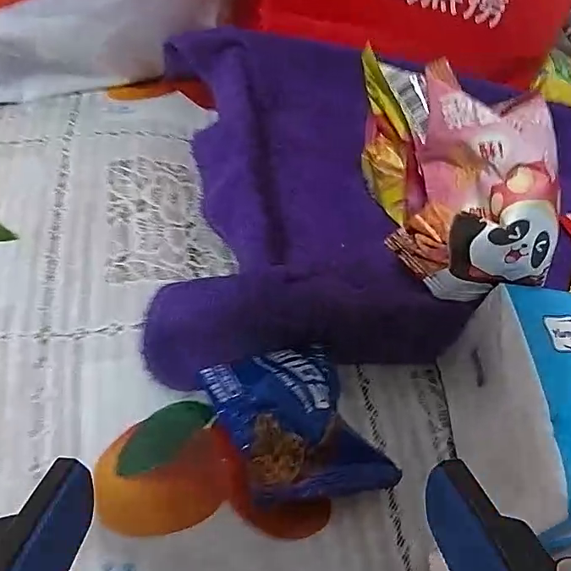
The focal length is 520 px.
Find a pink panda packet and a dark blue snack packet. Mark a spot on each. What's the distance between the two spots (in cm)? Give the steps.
Pink panda packet: pixel (483, 227), depth: about 15.3 cm
Dark blue snack packet: pixel (277, 399), depth: about 17.2 cm
Gap across the image: about 8.6 cm
Depth gap = 17.2 - 15.3 = 1.9 cm
Total distance = sqrt(gap across the image^2 + depth gap^2) = sqrt(8.6^2 + 1.9^2) = 8.8 cm
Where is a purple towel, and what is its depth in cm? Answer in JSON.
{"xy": [291, 205], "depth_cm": 24.5}
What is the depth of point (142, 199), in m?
0.235
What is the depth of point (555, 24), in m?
0.289
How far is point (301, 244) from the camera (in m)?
0.230
